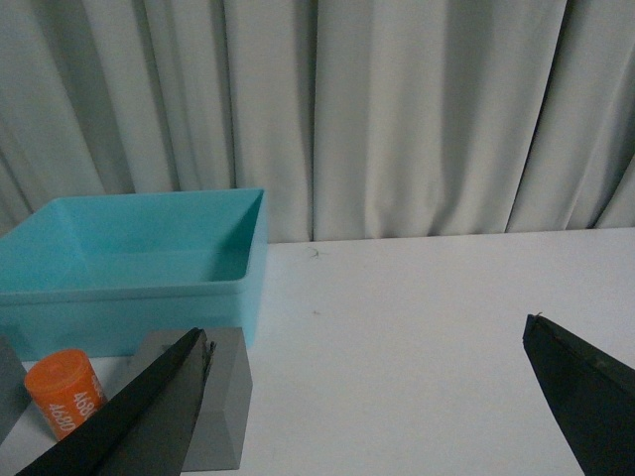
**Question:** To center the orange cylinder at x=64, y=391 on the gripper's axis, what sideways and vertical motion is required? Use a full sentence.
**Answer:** The alignment correction needed for the orange cylinder at x=64, y=391 in the gripper's own frame is 21.4 cm to the left and 19.4 cm down.

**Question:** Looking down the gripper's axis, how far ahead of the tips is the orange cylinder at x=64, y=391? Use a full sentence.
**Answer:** Along the tool axis, the orange cylinder at x=64, y=391 sits beyond the tool tip by 13.8 cm.

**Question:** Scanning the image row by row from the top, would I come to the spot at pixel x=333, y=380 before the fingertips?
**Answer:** No.

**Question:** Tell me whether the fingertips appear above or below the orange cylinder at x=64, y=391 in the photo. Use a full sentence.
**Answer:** The fingertips appear above the orange cylinder at x=64, y=391 in the photo.

